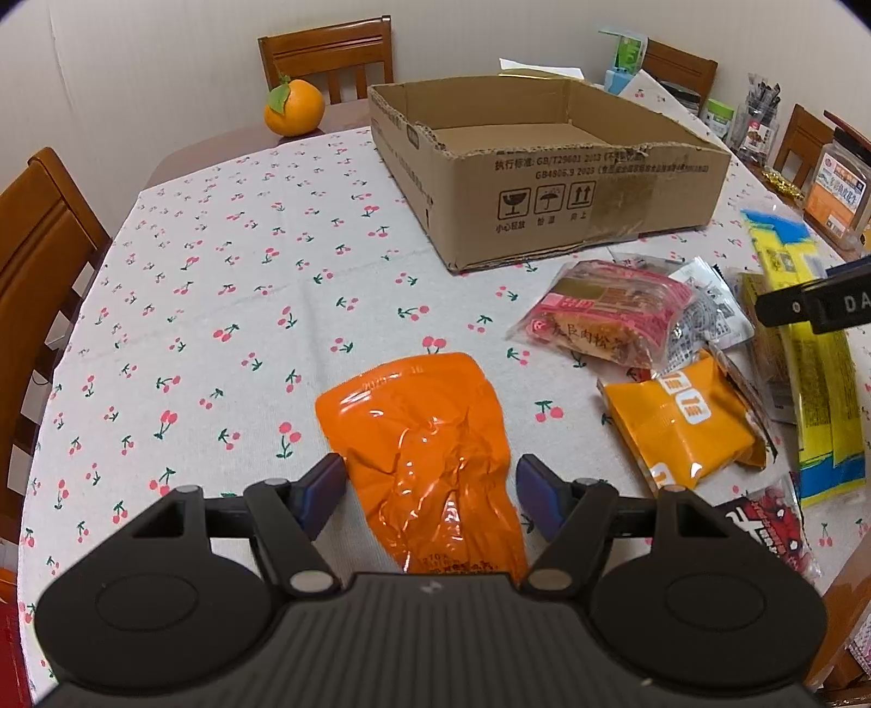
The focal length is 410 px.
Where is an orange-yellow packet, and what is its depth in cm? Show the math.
Pixel: (415, 428)
Opposite edges: (364, 512), (508, 445)
Size in pixels = sqrt((508 - 364)^2 + (512 - 445)^2) = 159 px
Real size: about 5.8 cm
Distance = focal length * real size / size in pixels = 410 * 5.8 / 159 = 15.0 cm
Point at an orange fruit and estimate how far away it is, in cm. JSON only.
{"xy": [304, 107], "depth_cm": 41.1}
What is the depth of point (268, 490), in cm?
9.3
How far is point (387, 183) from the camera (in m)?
0.329
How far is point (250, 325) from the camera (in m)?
0.223
